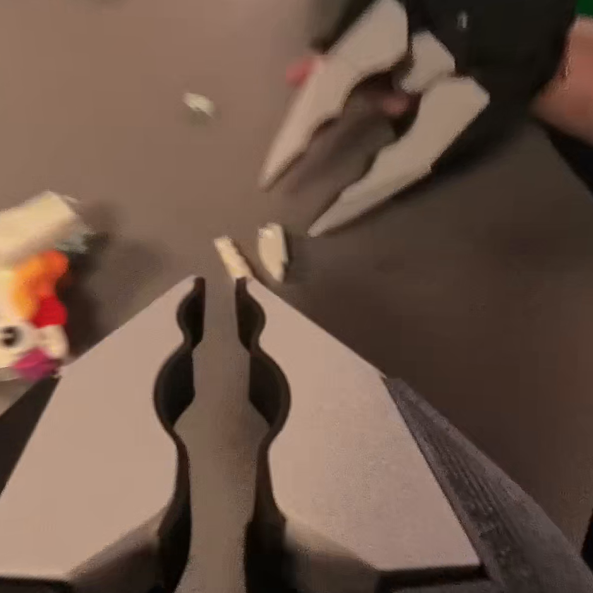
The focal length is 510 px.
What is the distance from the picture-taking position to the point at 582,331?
29.3 cm

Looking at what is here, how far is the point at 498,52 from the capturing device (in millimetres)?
257

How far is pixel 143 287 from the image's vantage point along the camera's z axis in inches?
10.08

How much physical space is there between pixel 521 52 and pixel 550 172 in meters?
0.12

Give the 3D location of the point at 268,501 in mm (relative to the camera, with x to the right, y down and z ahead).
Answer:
(-5, 31, 73)

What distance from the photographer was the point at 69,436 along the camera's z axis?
77 mm

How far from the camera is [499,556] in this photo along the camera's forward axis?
0.07 metres

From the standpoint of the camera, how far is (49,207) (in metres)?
0.23

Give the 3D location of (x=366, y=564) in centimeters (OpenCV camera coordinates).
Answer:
(0.8, 3.4, 6.4)

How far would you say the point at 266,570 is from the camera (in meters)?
0.20

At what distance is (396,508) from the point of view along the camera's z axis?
72 millimetres

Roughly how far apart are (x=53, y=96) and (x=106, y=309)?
0.541 ft

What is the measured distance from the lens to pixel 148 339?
10.3 cm

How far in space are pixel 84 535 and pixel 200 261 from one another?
0.22 m

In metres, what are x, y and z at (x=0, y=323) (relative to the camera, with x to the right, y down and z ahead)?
(-0.128, 0.012, 0.202)
